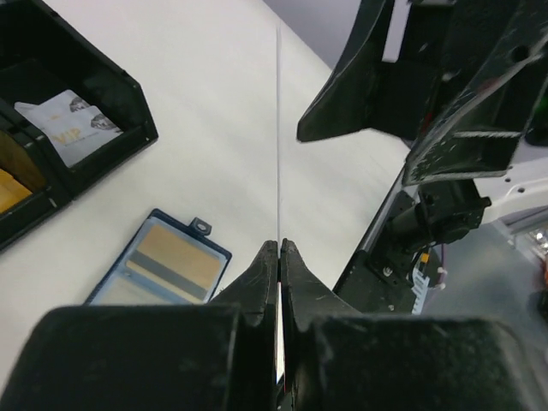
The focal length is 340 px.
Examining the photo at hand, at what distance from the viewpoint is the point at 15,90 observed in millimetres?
353

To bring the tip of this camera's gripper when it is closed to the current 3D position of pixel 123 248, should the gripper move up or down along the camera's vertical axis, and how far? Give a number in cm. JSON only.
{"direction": "down", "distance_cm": 2.5}

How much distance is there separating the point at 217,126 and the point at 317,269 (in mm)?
245

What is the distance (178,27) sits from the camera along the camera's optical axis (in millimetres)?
538

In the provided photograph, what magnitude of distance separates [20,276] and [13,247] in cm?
2.8

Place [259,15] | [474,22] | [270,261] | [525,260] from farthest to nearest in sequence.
1. [525,260]
2. [259,15]
3. [474,22]
4. [270,261]

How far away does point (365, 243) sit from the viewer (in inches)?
20.41

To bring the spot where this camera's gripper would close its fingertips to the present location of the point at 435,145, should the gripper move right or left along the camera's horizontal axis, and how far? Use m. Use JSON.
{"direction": "right", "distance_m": 0.075}

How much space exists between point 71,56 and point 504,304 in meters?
0.783

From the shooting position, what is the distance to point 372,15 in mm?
213

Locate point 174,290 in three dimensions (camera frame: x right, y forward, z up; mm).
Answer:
(-106, 340, -86)

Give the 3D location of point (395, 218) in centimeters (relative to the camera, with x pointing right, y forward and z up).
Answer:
(19.0, 54.2, -2.1)

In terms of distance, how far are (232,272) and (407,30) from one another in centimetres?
29.2

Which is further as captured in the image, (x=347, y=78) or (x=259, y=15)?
(x=259, y=15)

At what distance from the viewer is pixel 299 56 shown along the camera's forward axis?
67.2 cm

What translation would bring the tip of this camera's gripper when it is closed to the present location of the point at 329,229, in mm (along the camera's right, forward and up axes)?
(74, 347, -16)

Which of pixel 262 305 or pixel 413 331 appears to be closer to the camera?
pixel 413 331

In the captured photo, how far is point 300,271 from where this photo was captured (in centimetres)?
10.4

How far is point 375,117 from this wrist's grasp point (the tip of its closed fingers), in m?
0.149

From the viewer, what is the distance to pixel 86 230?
1.092ft

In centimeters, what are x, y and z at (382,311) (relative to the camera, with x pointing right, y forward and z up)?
(14.5, 46.5, -14.7)

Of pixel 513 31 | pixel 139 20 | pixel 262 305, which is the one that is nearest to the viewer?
pixel 262 305

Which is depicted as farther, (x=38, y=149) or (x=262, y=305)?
(x=38, y=149)

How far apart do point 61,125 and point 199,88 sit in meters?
0.203

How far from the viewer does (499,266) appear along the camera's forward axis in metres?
0.676

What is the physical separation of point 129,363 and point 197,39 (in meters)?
0.602

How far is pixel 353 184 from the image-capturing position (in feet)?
1.874
